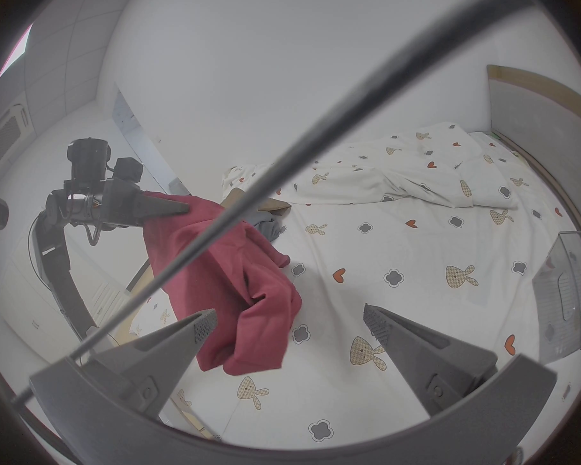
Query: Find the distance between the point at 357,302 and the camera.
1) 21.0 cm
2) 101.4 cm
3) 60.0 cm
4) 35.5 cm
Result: 4)
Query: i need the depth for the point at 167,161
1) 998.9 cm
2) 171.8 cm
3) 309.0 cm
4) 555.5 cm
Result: 2)
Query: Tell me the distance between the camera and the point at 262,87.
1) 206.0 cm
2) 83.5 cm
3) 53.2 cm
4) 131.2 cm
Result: 2)
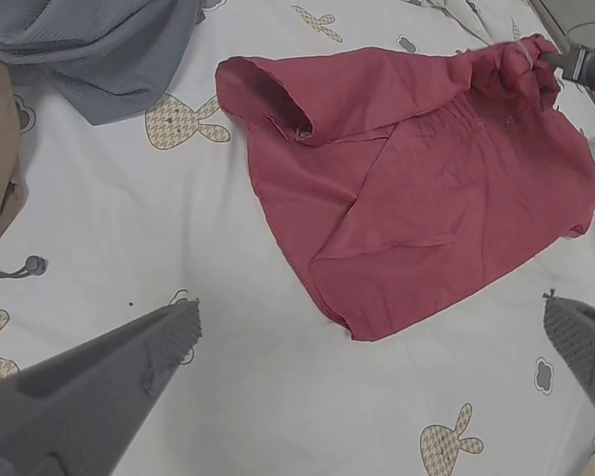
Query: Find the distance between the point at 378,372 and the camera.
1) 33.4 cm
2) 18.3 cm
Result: 1)
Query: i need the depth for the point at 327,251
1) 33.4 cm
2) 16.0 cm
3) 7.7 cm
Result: 1)
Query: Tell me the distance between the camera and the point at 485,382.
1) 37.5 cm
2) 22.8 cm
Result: 1)
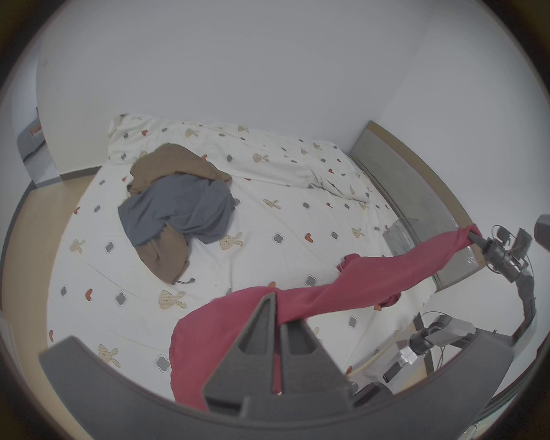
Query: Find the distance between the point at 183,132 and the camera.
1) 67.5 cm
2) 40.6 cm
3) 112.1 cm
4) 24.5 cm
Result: 1)
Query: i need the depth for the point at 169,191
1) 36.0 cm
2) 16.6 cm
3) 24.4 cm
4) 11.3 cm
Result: 1)
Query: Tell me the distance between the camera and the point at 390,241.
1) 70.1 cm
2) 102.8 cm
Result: 1)
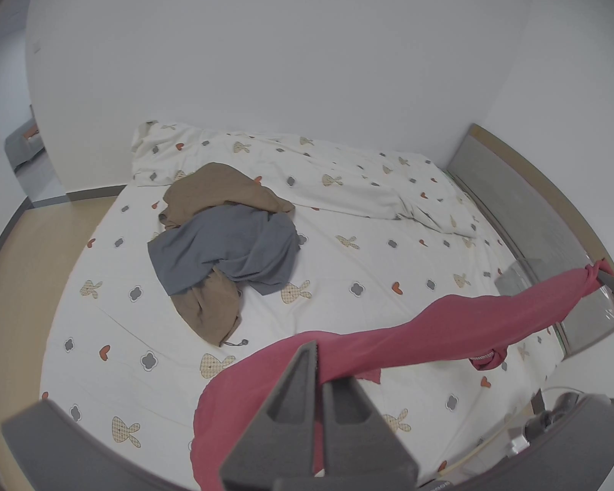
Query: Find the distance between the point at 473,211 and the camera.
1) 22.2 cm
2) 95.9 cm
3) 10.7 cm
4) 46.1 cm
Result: 2)
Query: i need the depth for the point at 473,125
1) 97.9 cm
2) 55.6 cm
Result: 1)
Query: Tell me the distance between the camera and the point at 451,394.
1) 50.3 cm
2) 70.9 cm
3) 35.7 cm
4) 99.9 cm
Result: 3)
